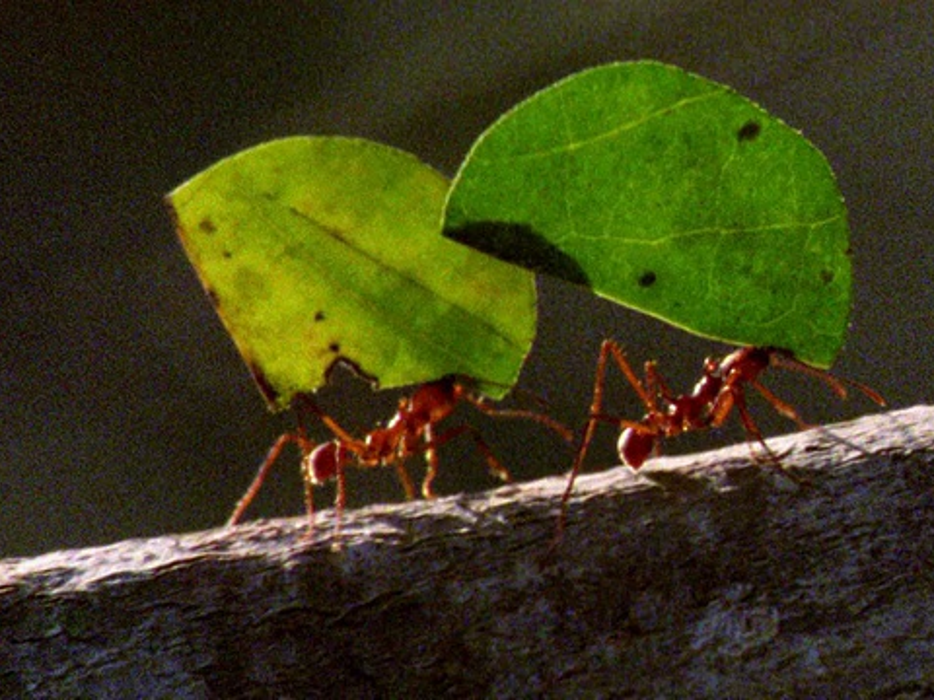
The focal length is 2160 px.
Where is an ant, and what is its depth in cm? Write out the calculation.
Position in the image: (388, 442)
Edges: (236, 504), (551, 419)
Apparent size = √((551 - 236)² + (504 - 419)²) = 326 px
Physical size ≈ 1.6 cm
Distance from the camera = focal length × physical size / apparent size = 2160 × 1.6 / 326 = 10.6 cm
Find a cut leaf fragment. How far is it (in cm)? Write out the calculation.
Position in the image: (666, 207)
Edges: (479, 140), (849, 273)
Apparent size = √((849 - 479)² + (273 - 140)²) = 393 px
Physical size ≈ 1.7 cm
Distance from the camera = focal length × physical size / apparent size = 2160 × 1.7 / 393 = 9.3 cm
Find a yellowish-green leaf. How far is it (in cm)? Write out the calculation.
Position in the image: (347, 269)
Edges: (168, 195), (526, 347)
Apparent size = √((526 - 168)² + (347 - 195)²) = 389 px
Physical size ≈ 1.7 cm
Distance from the camera = focal length × physical size / apparent size = 2160 × 1.7 / 389 = 9.4 cm
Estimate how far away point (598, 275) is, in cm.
9.5
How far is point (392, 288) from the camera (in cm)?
9.7
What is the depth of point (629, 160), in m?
0.09
